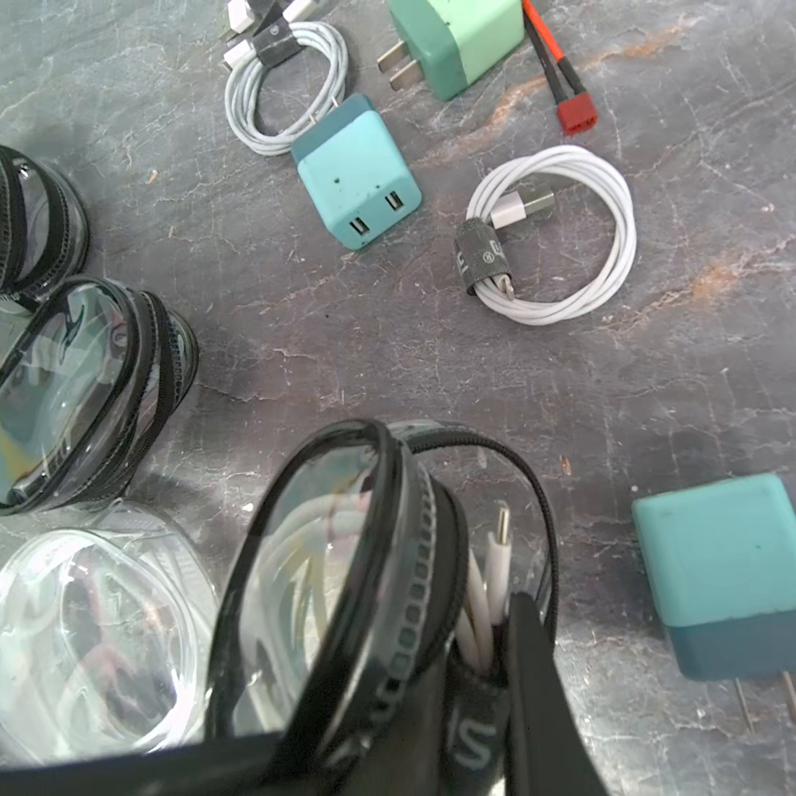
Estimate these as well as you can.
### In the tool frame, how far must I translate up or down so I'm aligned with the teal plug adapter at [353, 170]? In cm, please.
8.0 centimetres up.

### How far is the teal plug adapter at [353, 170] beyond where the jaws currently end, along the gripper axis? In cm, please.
13.7 centimetres.

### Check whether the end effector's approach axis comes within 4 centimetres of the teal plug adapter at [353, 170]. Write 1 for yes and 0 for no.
0

